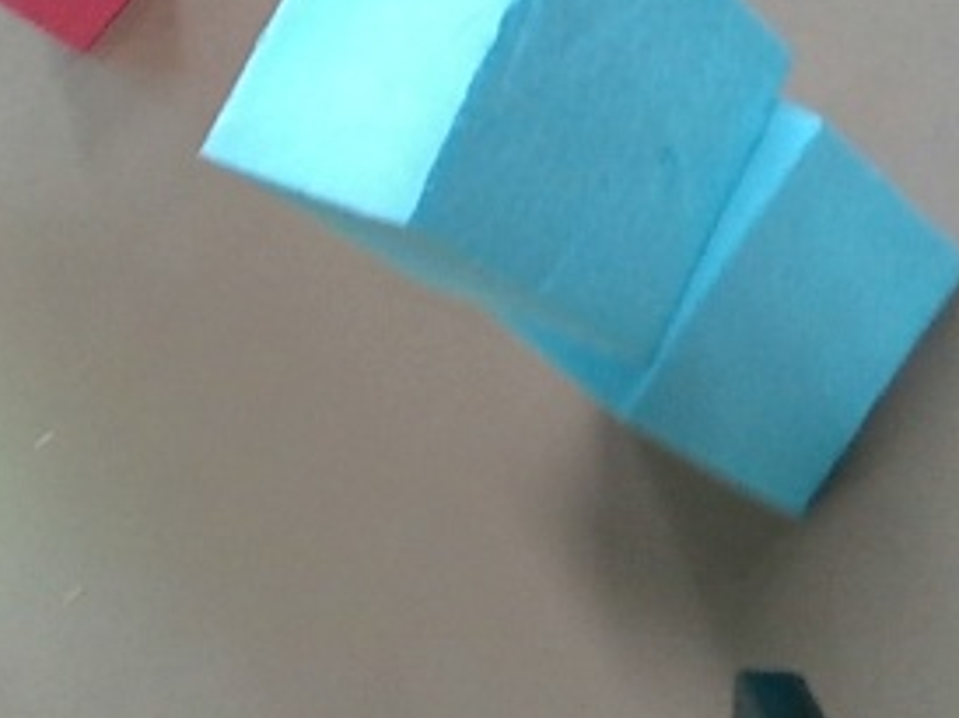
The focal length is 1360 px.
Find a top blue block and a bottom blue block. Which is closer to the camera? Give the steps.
Top blue block: pixel (505, 110), depth: about 19.4 cm
Bottom blue block: pixel (810, 316), depth: about 23.9 cm
Comparison: 19.4 < 23.9
Closer: top blue block
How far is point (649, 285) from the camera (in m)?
0.22
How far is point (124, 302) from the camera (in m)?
0.47
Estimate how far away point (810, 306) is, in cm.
23.8
